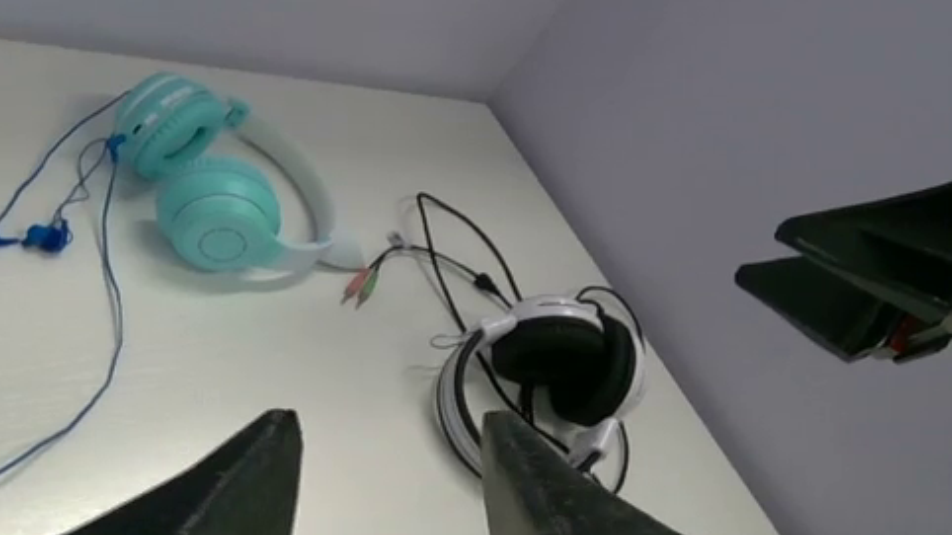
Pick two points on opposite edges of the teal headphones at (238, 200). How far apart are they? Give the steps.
Actual size ≈ 16.3 cm
Edges: (167, 74), (278, 270)
Apparent size = √((278 − 167)² + (270 − 74)²) = 225 px
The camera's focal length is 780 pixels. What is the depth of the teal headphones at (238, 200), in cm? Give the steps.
Distance = focal length × actual size / apparent size = 780 × 16.3 / 225 = 56.5 cm
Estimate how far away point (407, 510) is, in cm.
55.4
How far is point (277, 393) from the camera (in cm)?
55.0
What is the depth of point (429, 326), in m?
0.686
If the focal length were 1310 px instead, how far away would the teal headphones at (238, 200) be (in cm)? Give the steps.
Distance = focal length × actual size / apparent size = 1310 × 16.3 / 225 = 94.9 cm
